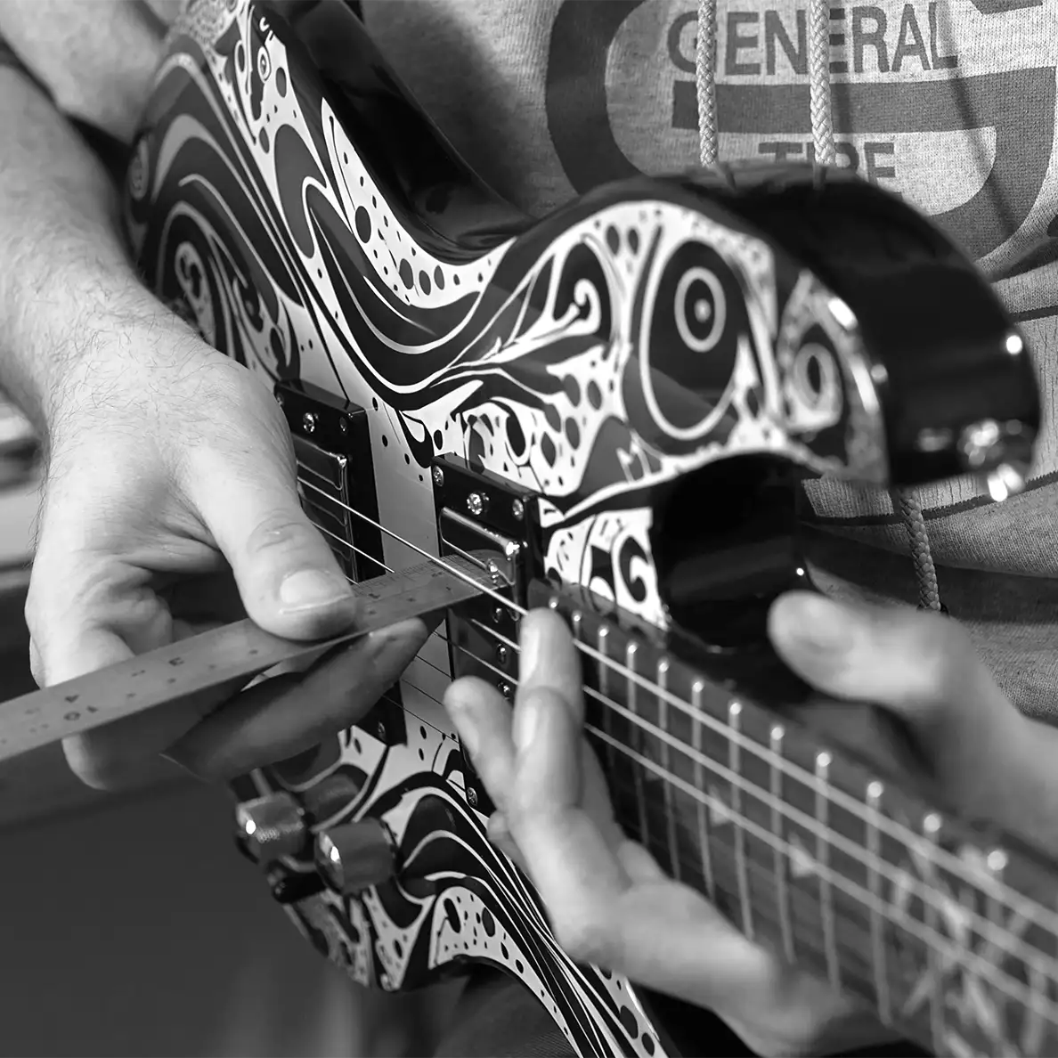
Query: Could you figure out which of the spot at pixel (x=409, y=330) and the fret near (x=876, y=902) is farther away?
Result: The spot at pixel (x=409, y=330).
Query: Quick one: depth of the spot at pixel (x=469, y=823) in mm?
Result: ~584 millimeters.
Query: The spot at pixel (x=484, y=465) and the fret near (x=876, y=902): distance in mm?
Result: ~186 millimeters.
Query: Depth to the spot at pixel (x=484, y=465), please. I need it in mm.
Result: ~541 millimeters.
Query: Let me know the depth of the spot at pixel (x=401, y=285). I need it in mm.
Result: ~572 millimeters.
